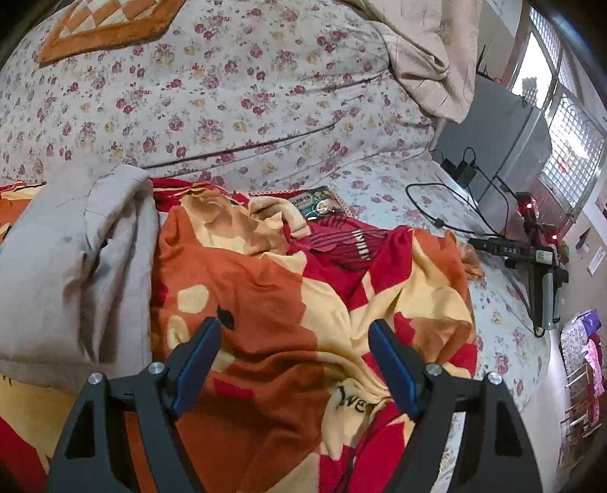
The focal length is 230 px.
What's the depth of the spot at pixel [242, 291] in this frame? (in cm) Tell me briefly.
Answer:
Around 23.1 cm.
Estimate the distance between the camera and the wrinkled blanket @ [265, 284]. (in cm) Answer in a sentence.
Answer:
I'd estimate 24.7 cm.
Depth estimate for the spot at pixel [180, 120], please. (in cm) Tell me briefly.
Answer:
Approximately 33.5 cm.
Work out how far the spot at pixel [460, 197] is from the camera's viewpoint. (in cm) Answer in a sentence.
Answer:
The spot at pixel [460, 197] sits about 45.5 cm away.
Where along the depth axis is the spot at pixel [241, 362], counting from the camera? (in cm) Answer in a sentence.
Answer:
The spot at pixel [241, 362] sits about 17.2 cm away.
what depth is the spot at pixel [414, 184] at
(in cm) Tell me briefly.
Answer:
Maybe 42.2 cm.
